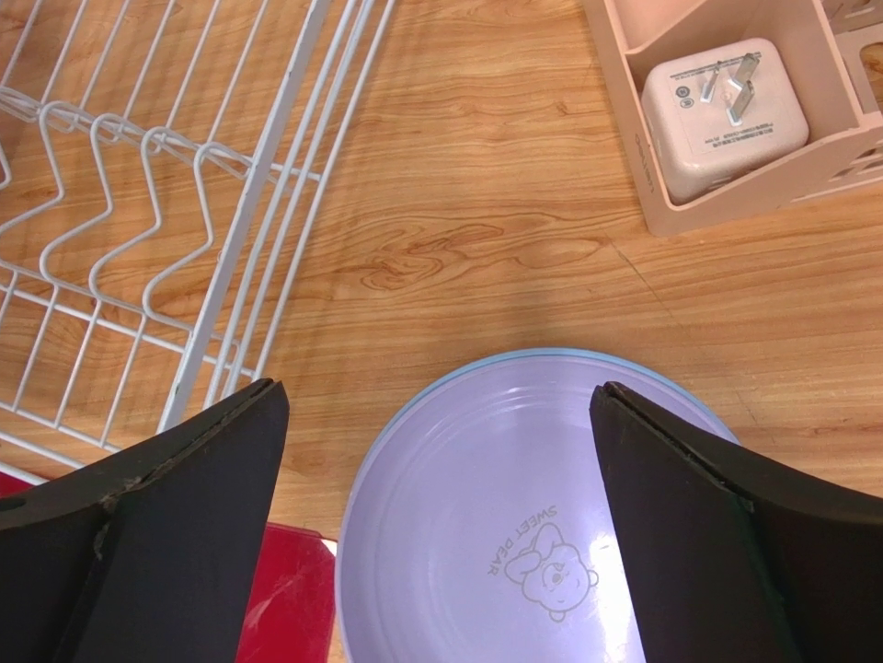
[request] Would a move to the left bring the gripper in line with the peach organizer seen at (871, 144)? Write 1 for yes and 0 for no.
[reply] 0
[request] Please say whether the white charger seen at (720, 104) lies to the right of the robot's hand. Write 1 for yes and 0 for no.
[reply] 1
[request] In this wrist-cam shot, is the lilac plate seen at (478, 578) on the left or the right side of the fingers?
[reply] right
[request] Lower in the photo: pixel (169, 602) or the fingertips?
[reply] pixel (169, 602)
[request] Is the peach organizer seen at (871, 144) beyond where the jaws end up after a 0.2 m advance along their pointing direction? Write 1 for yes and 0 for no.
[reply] 0
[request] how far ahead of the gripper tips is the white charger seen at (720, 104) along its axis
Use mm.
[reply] 155
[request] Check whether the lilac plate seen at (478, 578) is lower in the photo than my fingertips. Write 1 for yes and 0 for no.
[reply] 1
